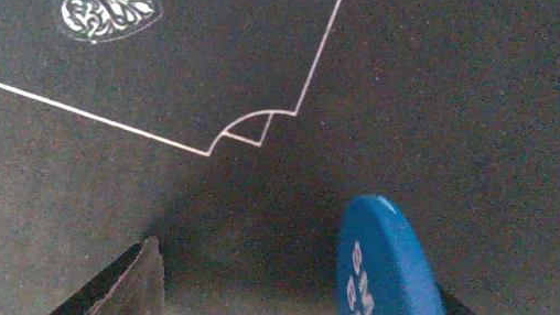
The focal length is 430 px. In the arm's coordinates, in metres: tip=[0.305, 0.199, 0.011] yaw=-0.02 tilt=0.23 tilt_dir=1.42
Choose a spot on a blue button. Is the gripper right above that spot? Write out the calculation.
Blue button: at (385, 300)
Spot straight below the gripper: (260, 263)
Error right in the picture ~ 0.018 m
Error up in the picture ~ 0.010 m (as if seen from straight overhead; perspective puts the point's pixel below the landing spot)
Picture right, in the arm's axes = (cos(yaw), sin(yaw)) = (cos(-0.02), sin(-0.02)) = (1.000, -0.020)
Picture up, in the arm's axes = (-sin(yaw), cos(yaw)) = (0.020, 1.000)
Move = error right * picture right + error up * picture up = 0.018 * (1.000, -0.020) + 0.010 * (0.020, 1.000) = (0.018, 0.010) m
Goal = tip + move = (0.305, 0.199) + (0.018, 0.010) = (0.323, 0.209) m
Length of the move = sqrt(0.018**2 + 0.010**2) = 0.021 m
Lined up (within 0.02 m)? 0.021 >= 0.02, so no
